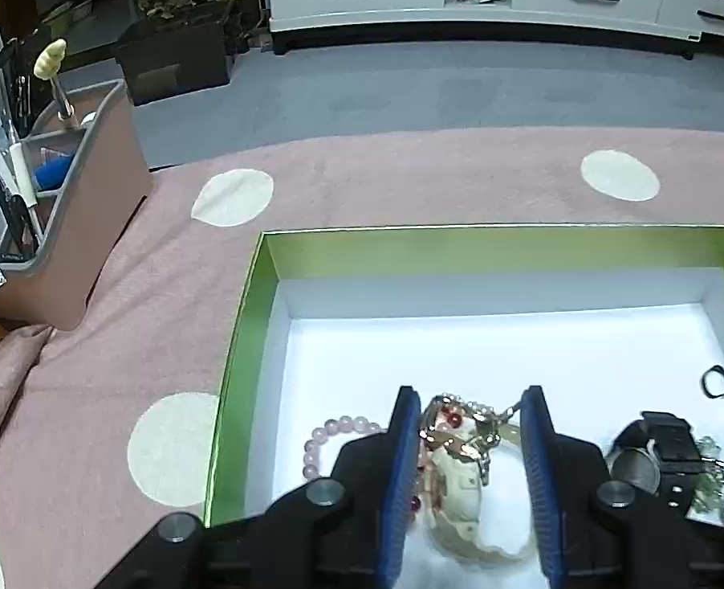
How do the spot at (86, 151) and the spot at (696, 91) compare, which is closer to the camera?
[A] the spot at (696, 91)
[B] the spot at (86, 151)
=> [B]
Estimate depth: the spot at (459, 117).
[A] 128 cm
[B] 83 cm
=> [A]
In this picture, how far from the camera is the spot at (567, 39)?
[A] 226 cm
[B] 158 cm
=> [B]
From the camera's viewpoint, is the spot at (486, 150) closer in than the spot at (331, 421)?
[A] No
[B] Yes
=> [A]
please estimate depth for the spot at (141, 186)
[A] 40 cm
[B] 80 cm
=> [A]
